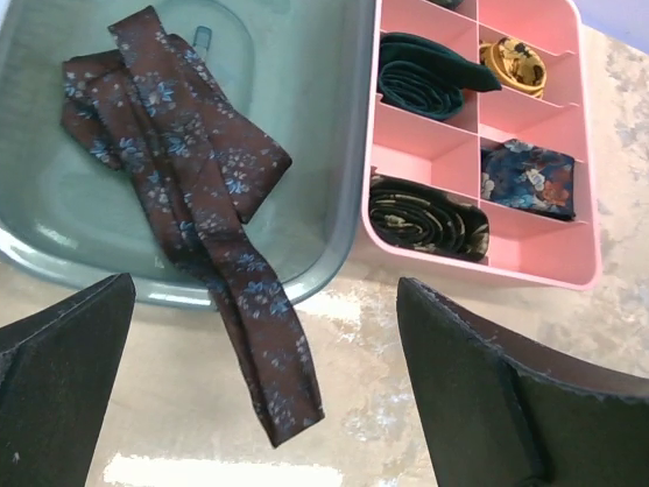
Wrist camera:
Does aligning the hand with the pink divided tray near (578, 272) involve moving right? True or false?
True.
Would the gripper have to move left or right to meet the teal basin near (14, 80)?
Left.
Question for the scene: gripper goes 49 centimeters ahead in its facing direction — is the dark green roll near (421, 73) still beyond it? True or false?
False.
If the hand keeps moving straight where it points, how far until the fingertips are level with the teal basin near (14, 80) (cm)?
21.0 centimeters.
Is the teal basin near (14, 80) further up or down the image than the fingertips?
Up.
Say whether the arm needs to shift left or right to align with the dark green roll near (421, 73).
Right.
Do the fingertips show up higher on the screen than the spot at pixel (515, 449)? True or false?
True.
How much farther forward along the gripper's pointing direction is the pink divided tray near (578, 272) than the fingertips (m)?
0.142 meters.
